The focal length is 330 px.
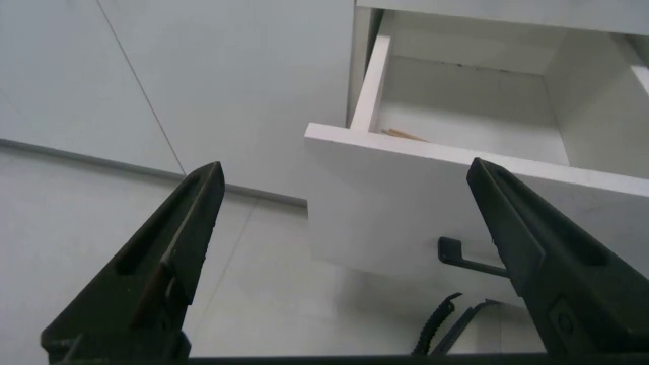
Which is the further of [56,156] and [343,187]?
[56,156]

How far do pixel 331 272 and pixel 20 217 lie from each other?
825 mm

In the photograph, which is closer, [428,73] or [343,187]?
[343,187]

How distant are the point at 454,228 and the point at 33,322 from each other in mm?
885

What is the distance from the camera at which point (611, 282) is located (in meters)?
0.07

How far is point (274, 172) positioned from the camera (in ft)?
2.42

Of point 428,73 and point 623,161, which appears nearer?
point 623,161

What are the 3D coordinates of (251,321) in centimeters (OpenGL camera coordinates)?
(-14.6, -29.1, -71.0)

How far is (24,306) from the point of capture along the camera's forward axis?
2.458 ft

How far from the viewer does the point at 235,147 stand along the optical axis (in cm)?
70.2

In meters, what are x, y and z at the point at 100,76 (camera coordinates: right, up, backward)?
(-0.413, 0.201, -0.635)

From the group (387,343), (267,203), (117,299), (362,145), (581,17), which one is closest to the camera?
(117,299)

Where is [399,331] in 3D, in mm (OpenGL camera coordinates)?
(161, -305, -697)

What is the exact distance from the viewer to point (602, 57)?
463 millimetres

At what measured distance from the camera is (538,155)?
1.681ft

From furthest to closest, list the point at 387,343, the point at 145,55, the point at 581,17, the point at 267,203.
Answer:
the point at 267,203
the point at 387,343
the point at 145,55
the point at 581,17

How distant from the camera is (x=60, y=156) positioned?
100.8cm

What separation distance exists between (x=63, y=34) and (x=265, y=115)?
36.3 cm

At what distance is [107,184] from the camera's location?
947 millimetres

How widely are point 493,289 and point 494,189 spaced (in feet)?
1.05

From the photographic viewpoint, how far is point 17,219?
2.913ft

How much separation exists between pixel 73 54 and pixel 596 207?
0.78m

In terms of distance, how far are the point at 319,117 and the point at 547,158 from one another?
1.186 ft
